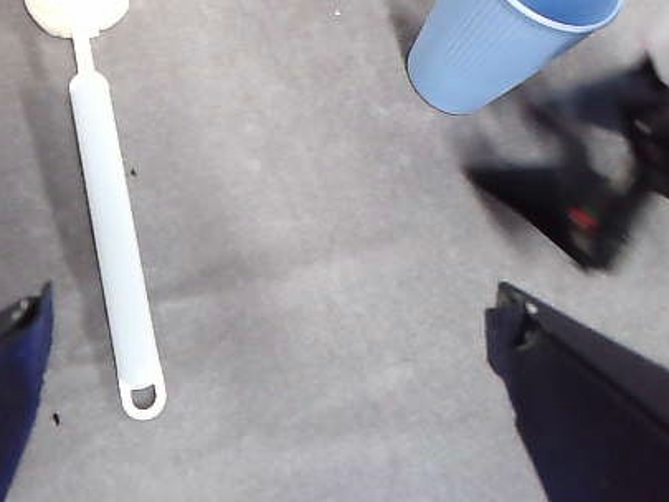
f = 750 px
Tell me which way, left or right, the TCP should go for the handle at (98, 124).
Left.
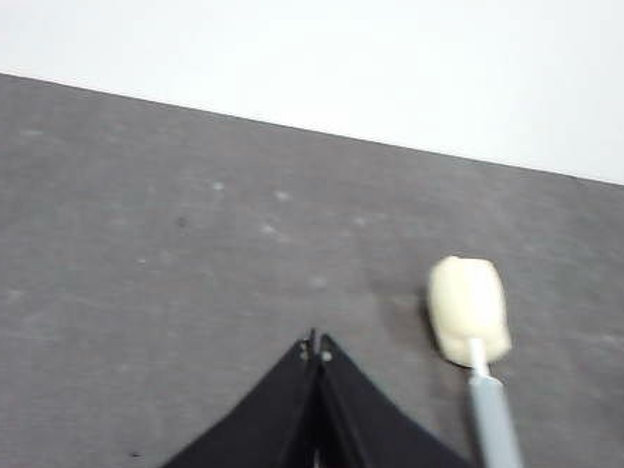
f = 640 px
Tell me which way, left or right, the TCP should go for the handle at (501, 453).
Right.
